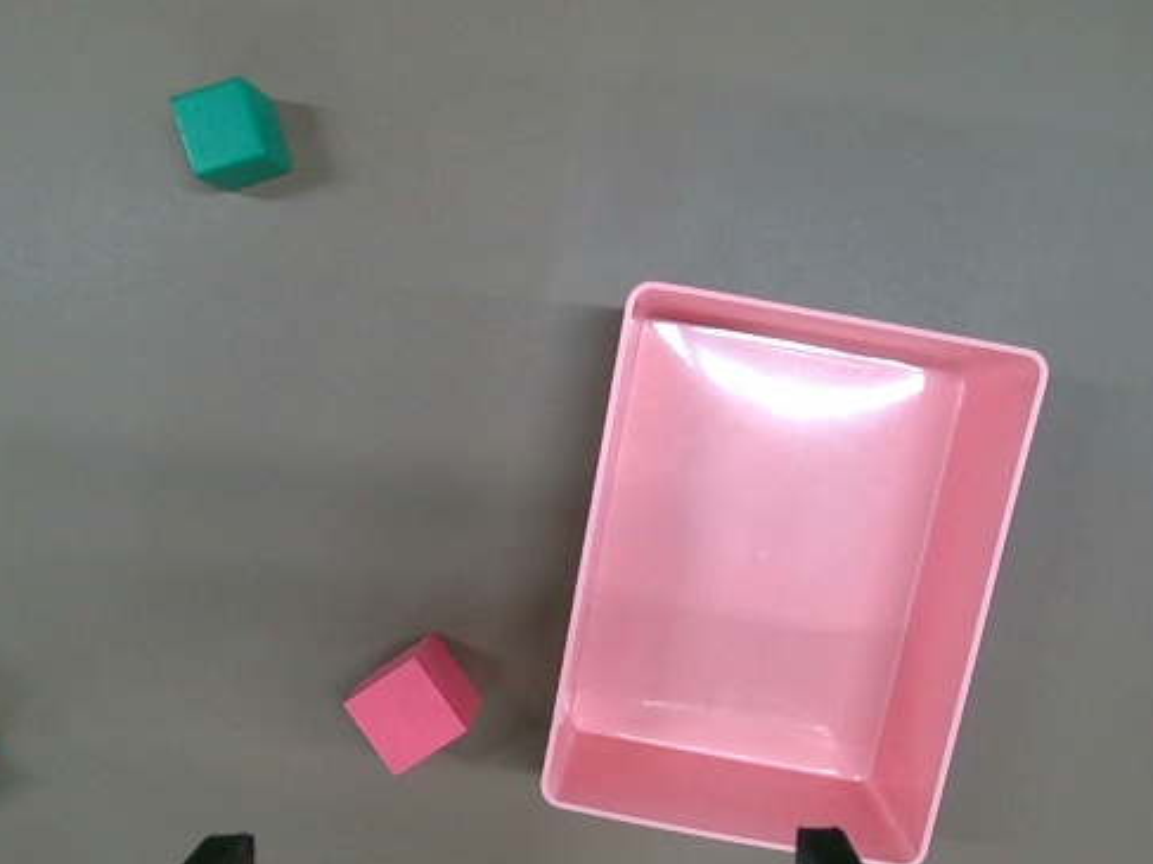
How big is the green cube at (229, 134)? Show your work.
Real size ≈ 6.1 cm
Edges: (185, 150), (277, 119)
Apparent size = √((277 - 185)² + (150 - 119)²) = 97 px
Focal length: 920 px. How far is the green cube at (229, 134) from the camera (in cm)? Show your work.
Depth = focal length · real size / apparent size = 920 · 6.1 / 97 = 57.9 cm
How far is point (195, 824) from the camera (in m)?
0.689
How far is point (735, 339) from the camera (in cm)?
60.7
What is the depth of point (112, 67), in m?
0.606
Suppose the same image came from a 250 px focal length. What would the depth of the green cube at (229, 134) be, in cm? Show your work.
Depth = focal length · real size / apparent size = 250 · 6.1 / 97 = 15.7 cm
